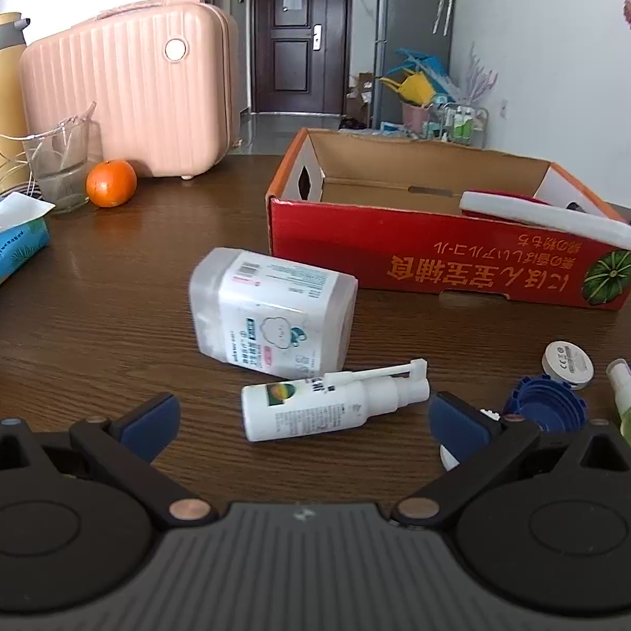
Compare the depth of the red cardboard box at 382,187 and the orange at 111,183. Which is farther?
the red cardboard box

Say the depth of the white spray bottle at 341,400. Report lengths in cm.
~18.4 centimetres

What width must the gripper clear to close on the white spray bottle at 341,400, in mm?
~28 millimetres

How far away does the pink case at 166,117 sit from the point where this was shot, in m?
~0.422 metres

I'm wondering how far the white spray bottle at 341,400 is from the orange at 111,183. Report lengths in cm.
~37.5 centimetres

